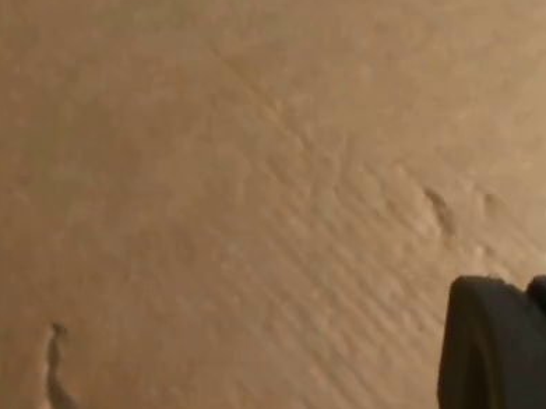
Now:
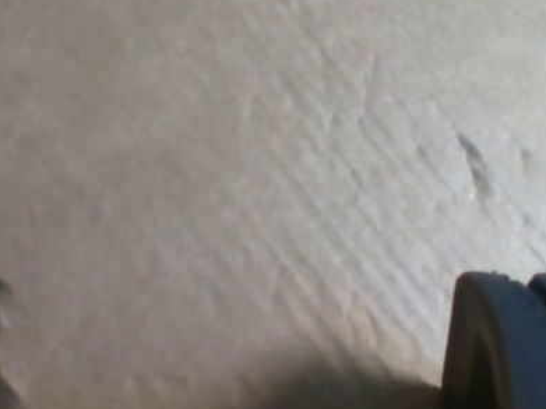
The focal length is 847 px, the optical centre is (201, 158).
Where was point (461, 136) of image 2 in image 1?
[427, 189]
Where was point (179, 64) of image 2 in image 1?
[185, 164]
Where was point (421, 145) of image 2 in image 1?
[389, 201]
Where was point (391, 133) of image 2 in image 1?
[363, 195]
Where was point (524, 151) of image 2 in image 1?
[486, 195]
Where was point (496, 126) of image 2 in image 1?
[460, 179]
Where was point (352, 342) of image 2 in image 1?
[329, 355]
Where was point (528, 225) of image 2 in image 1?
[490, 255]
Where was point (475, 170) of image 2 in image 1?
[440, 215]
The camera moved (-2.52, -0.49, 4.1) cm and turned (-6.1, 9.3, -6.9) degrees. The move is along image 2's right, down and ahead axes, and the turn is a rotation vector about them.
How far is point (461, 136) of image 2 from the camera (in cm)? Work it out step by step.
Same point in image 1: (427, 189)
Lens distortion: small
Corrected for the turn = (427, 189) rotated by (6.1, -9.3, 6.9) degrees = (285, 117)
Shift in x = 285 - 461 = -176 px
Pixels from centre = 285 - 201 = 84 px
Depth = (focal length * move right - pixels from centre * move ahead) / shift = (847 * (-2.52) - 84 * 4.1) / (-176) = (-2134.44 - 344.4) / (-176) = -2478.84 / (-176) = 14.1 cm
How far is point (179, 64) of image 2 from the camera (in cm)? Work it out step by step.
Same point in image 1: (185, 164)
Lens distortion: small
Corrected for the turn = (185, 164) rotated by (6.1, -9.3, 6.9) degrees = (50, 62)
Shift in x = 50 - 179 = -129 px
Pixels from centre = 50 - 201 = -151 px
Depth = (focal length * move right - pixels from centre * move ahead) / shift = (847 * (-2.52) - (-151) * 4.1) / (-129) = (-2134.44 - (-619.1)) / (-129) = -1515.34 / (-129) = 11.7 cm
